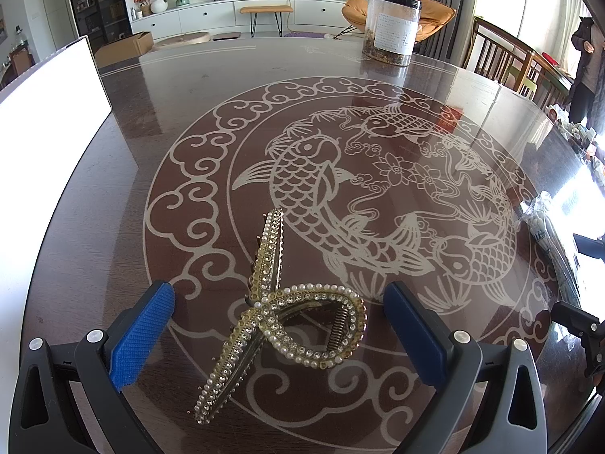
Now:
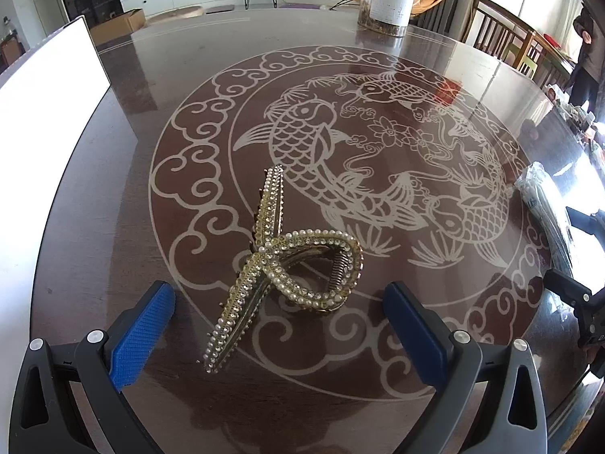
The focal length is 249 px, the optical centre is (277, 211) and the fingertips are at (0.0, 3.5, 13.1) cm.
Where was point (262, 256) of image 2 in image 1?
[258, 312]
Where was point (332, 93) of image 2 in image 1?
[336, 128]
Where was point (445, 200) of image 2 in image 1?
[453, 240]
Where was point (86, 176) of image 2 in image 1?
[84, 205]
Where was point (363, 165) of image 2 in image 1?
[368, 207]
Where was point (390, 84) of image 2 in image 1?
[395, 117]
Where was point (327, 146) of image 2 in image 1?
[331, 186]
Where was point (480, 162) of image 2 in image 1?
[488, 196]
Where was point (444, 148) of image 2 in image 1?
[451, 184]
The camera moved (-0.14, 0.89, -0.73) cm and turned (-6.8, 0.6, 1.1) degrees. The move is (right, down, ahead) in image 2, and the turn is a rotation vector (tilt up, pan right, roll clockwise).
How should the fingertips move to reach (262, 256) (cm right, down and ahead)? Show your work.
Match in image 1: (258, 312)
Lens distortion: too large to triangulate
Estimated depth ~ 9.5 cm
Right of the camera = (x - centre x) * depth / focal length = (262 - 277) * 9.5 / 249 = -0.6 cm
Down from the camera = (y - centre y) * depth / focal length = (256 - 211) * 9.5 / 249 = 1.7 cm
Offset = (right, down, depth) - fingertips = (-0.6, 1.7, 9.5) - (0.0, 3.5, 13.1) = (-0.6, -1.8, -3.6) cm
Between the fingers? no
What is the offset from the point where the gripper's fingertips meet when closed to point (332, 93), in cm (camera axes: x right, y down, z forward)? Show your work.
Match in image 1: (336, 128)
Lens distortion: too large to triangulate
Estimated depth ~ 19.1 cm
Right of the camera ~ 4.7 cm
Down from the camera ~ -10.0 cm
Offset = (right, down, depth) - fingertips = (4.7, -10.0, 19.1) - (0.0, 3.5, 13.1) = (4.7, -13.5, 6.0) cm
Between the fingers? no
